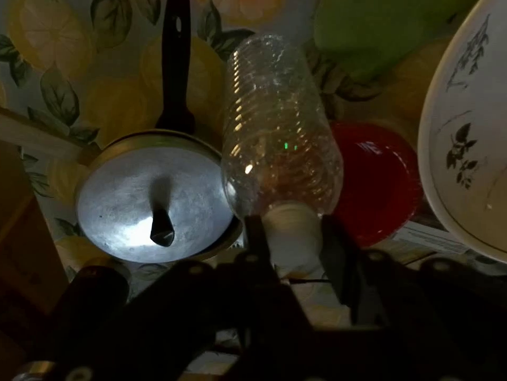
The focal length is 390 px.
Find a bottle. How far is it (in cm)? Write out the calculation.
Pixel: (281, 157)
Endpoints: (222, 169), (330, 131)
Apparent size = √((330 − 222)² + (169 − 131)²) = 114 px
Actual size ≈ 5.8 cm
Distance from the camera = focal length × actual size ÷ apparent size = 390 × 5.8 ÷ 114 = 19.8 cm
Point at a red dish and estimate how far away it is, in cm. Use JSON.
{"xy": [380, 199], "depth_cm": 38.0}
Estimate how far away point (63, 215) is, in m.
0.47
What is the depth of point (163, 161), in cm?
32.8
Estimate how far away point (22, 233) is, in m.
1.23
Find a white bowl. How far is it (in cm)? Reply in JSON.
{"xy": [488, 150], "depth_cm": 35.9}
